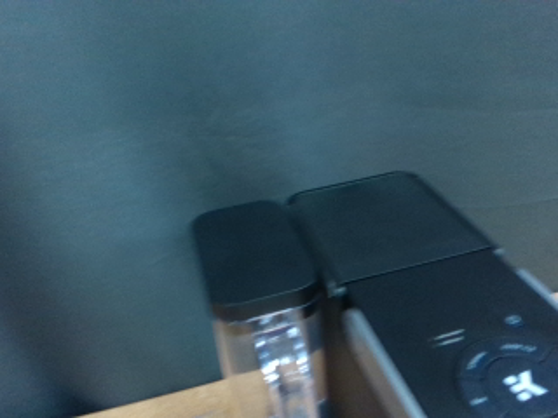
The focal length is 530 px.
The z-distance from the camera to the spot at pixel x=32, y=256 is 53.2 cm.
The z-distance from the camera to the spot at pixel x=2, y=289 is 54.5 cm.
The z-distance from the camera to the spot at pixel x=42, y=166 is 48.6 cm.
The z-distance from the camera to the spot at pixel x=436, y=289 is 33.5 cm.
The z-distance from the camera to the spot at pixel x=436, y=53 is 51.2 cm.
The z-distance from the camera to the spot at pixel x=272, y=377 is 33.9 cm.
